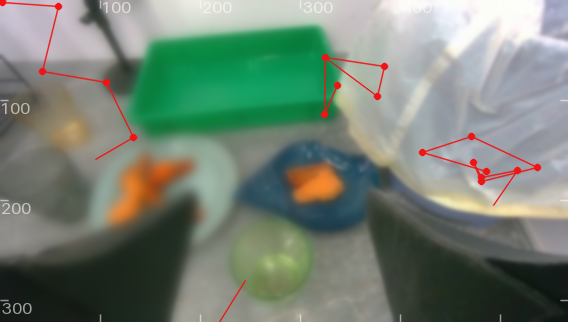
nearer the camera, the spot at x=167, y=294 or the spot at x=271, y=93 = The spot at x=167, y=294
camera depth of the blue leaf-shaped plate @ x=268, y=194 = 425 millimeters
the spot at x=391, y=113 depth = 291 millimeters
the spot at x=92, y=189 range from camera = 441 millimeters
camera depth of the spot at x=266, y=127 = 528 millimeters
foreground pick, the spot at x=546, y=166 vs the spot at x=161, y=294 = The spot at x=161, y=294
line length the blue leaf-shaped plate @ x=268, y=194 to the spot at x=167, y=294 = 315 millimeters
